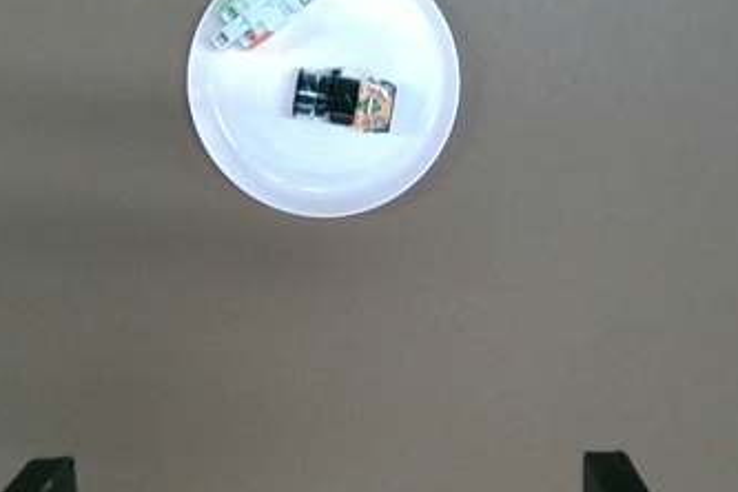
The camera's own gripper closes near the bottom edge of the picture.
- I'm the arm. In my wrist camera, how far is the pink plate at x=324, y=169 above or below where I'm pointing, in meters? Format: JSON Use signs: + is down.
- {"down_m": -0.001}
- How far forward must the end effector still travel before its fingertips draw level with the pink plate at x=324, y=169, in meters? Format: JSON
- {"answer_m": 0.443}
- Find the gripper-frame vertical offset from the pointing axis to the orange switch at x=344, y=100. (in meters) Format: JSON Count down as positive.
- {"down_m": -0.050}
